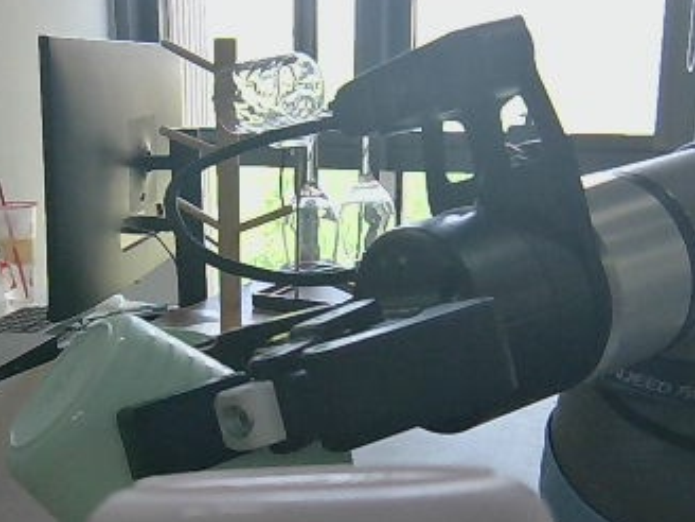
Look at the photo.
Can you tell how far point column 473, row 257 is from the camera (centimetres)? Digits only. Answer: 32.2
Is point column 369, row 124 in front of point column 58, row 77, as seen from the camera? Answer: yes
How far from point column 236, row 204 is point column 378, row 88 (centimetres)? Digits only. Answer: 76.5
Okay, point column 314, row 408 versus point column 378, row 88: which one's closer to the camera? Answer: point column 314, row 408
Let me know the depth of point column 28, row 289. Give it in centimetres. Digits only. Answer: 180.8
Given 200 cm, is point column 236, row 204 nearer the camera than that? Answer: yes
Tell me how far it is between point column 58, row 77 and point column 473, row 257. Give it in centimetres. Digits only. Answer: 87.1
